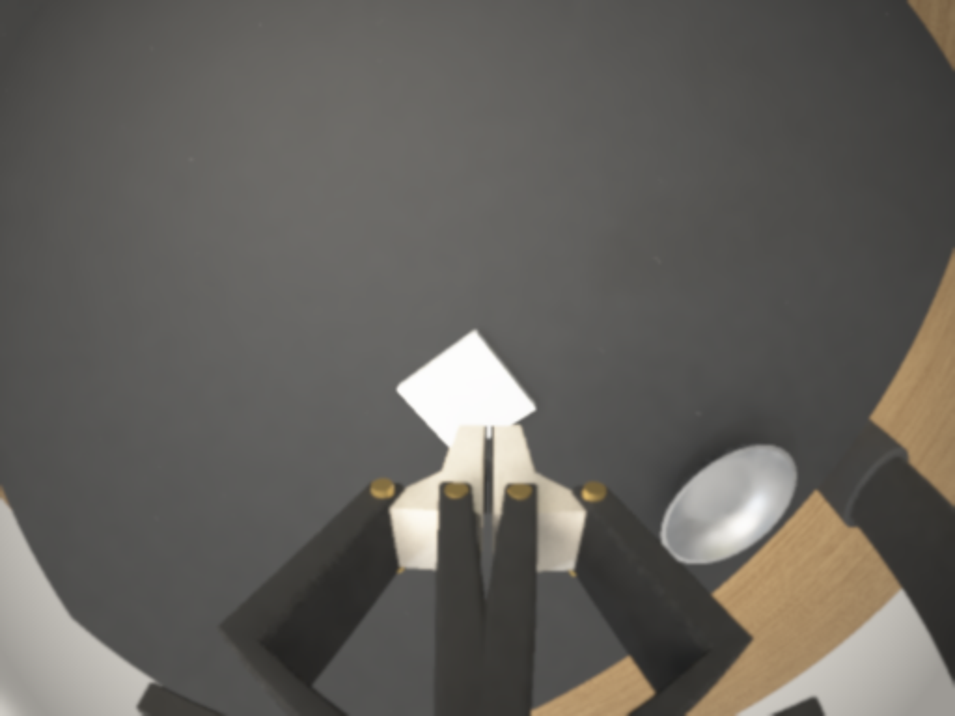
Aligning the claw with the bowl near (728, 502) in the gripper's frame takes 17.5 centimetres right and 11.8 centimetres down.
The TCP must translate sideways to align with the tile near (467, 390), by 1.2 centimetres left.
Relative to the end effector, point (610, 114) falls on the right.
